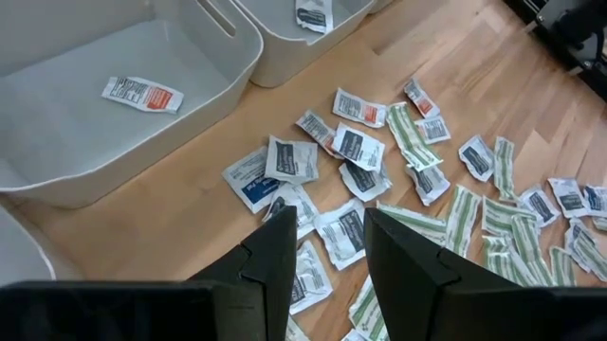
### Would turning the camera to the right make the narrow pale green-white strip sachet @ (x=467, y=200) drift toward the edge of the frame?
no

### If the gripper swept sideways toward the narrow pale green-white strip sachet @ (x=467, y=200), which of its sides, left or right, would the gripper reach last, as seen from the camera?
right

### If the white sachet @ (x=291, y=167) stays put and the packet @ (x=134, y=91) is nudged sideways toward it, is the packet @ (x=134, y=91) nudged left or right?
right

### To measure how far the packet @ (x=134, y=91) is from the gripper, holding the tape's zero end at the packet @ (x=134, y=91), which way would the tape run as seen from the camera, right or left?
right

